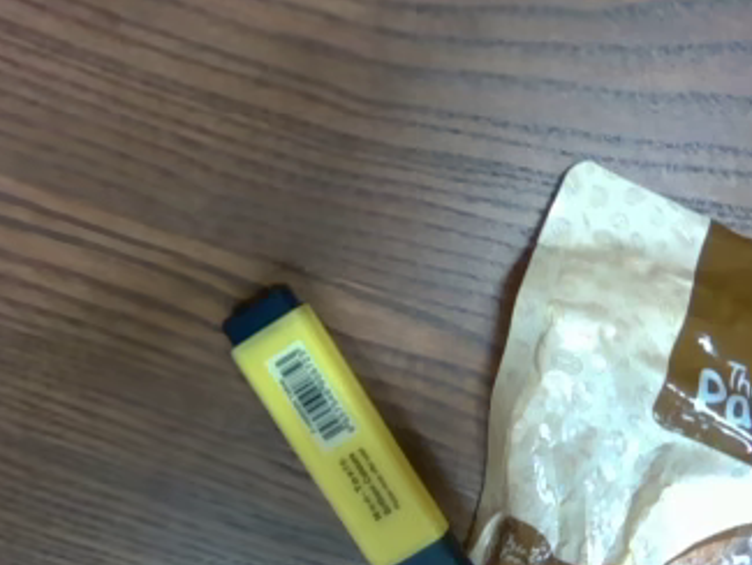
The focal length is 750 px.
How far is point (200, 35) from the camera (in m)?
0.20
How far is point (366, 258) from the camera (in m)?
0.21
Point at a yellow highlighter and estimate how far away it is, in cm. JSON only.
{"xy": [285, 350], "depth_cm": 20.3}
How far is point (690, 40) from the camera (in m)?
0.20
